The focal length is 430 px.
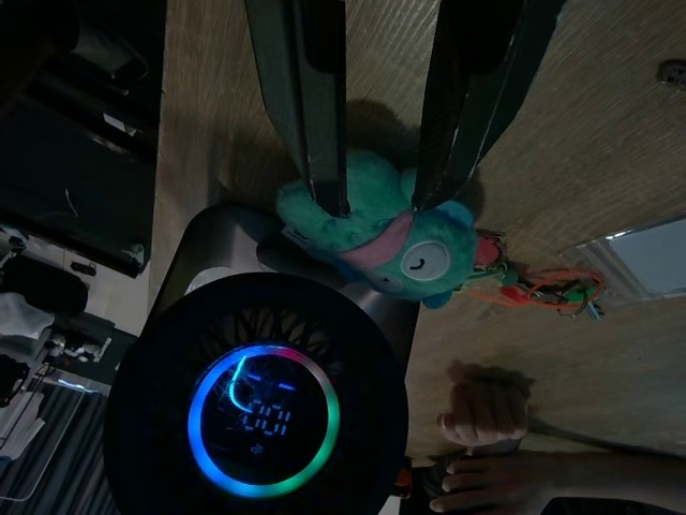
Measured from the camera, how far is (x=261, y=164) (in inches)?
8.16

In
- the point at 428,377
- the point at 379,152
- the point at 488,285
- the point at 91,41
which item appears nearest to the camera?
the point at 379,152

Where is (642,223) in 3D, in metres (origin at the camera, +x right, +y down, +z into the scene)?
(0.131, -0.018, 0.191)

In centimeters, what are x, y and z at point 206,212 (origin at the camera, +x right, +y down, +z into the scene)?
(-8.2, -2.9, 24.9)

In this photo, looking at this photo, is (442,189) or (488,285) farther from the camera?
(488,285)

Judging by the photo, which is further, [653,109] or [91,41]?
[91,41]

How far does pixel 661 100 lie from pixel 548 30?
10.9 centimetres

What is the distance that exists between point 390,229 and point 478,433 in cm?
28.7

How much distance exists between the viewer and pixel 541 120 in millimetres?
156

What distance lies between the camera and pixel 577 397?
406 mm

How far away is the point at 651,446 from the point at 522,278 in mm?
402

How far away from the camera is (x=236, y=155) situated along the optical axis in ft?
0.668

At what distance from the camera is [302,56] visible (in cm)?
6.3

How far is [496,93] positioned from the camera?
0.224 feet

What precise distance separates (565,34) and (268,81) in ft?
0.345

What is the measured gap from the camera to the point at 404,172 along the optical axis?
19.0 centimetres

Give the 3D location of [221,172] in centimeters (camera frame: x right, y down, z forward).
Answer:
(-6.4, -4.6, 21.9)

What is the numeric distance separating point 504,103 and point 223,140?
153 millimetres

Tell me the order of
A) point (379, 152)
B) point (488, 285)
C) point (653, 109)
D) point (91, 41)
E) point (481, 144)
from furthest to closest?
point (91, 41) → point (488, 285) → point (379, 152) → point (653, 109) → point (481, 144)

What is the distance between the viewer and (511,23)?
0.060m

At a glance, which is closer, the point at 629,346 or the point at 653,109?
the point at 653,109

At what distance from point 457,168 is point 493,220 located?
5.29 inches

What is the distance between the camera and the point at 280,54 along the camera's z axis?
6.4 cm
